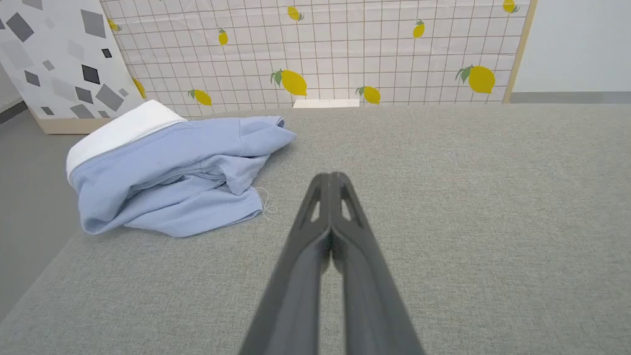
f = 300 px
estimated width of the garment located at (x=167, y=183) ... 11.9 centimetres
